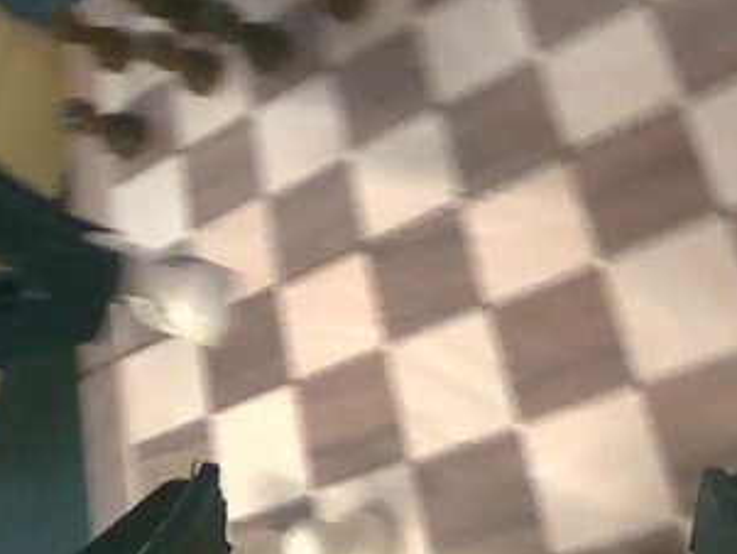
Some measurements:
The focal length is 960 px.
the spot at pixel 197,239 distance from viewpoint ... 30 centimeters.
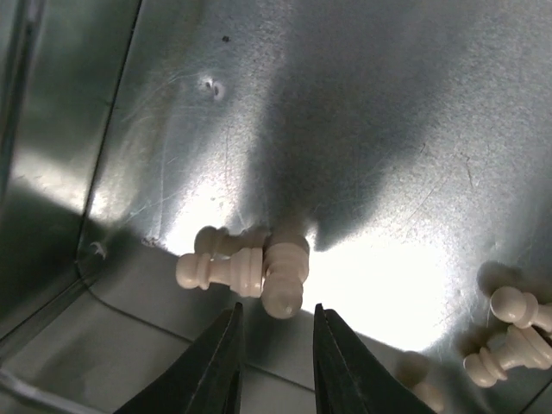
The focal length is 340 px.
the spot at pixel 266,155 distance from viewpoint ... 11 centimeters.
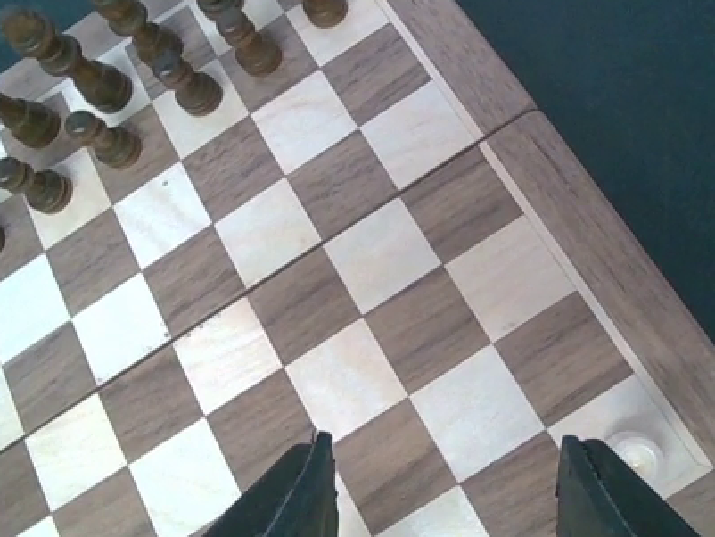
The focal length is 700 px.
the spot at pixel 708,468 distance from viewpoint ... 19 centimeters.
